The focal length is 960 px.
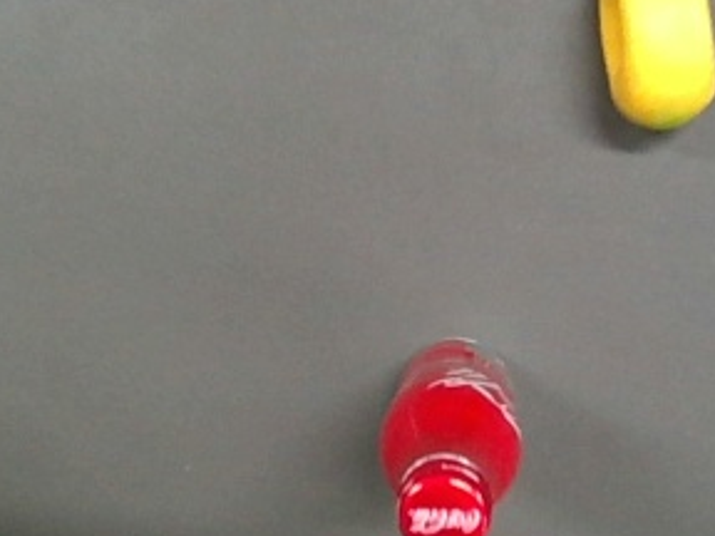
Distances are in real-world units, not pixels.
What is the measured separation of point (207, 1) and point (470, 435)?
0.256 metres

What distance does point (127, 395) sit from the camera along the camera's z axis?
18.52 inches

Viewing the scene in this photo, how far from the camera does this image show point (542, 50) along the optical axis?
17.44 inches

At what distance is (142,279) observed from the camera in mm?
466

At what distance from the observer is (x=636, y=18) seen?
400 millimetres

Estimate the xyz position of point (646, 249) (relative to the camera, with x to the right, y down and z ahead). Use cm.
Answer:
(13.6, -0.9, 44.4)

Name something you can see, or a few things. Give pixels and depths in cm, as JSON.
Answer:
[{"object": "bottle", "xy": [448, 442], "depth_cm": 29.6}, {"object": "lemon", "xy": [661, 28], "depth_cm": 39.6}]

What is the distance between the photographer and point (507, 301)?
0.451 metres

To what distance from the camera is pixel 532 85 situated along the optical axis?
0.444 m

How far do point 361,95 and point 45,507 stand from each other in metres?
0.254

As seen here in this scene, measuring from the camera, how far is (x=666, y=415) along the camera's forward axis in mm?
448

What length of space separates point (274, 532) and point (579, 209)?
21.5cm

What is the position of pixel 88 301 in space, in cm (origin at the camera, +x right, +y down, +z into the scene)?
(-12.9, 1.7, 46.9)

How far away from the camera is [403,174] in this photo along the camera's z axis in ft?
1.483

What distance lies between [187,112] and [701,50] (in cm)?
23.2

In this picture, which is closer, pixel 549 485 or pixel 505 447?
pixel 505 447

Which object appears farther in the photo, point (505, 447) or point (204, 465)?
point (204, 465)

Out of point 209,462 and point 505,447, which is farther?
point 209,462
